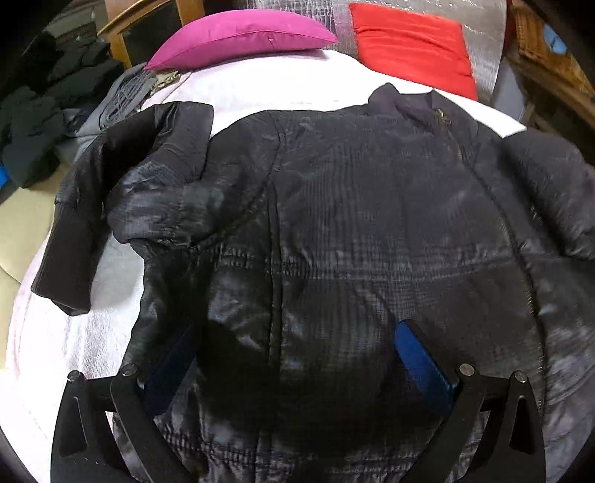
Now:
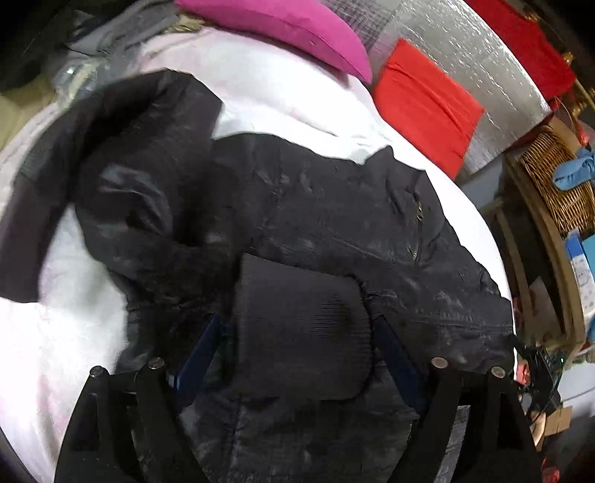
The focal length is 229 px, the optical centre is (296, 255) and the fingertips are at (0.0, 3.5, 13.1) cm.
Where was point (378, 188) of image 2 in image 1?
[389, 113]
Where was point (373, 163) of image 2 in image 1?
[376, 98]
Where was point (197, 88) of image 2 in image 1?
[186, 105]
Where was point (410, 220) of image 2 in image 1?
[437, 128]
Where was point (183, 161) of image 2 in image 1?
[188, 149]
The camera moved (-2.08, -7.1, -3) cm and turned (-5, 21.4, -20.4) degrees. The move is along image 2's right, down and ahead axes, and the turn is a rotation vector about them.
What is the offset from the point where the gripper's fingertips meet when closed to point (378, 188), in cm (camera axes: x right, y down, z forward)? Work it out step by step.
In image 1: (389, 113)
Lens distortion: too large to triangulate
Depth ≈ 27.4 cm
Right of the camera ≈ 10.5 cm
Down from the camera ≈ -8.7 cm
Offset = (right, down, depth) − fingertips = (10.5, -8.7, 27.4) − (0.0, 3.5, 13.1) = (10.5, -12.2, 14.3) cm
Between the fingers? no
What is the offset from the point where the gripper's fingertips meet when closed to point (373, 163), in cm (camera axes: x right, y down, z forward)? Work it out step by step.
In image 1: (376, 98)
Lens distortion: too large to triangulate
Depth ≈ 29.3 cm
Right of the camera ≈ 10.9 cm
Down from the camera ≈ -13.0 cm
Offset = (right, down, depth) − fingertips = (10.9, -13.0, 29.3) − (0.0, 3.5, 13.1) = (10.9, -16.5, 16.2) cm
Between the fingers? no
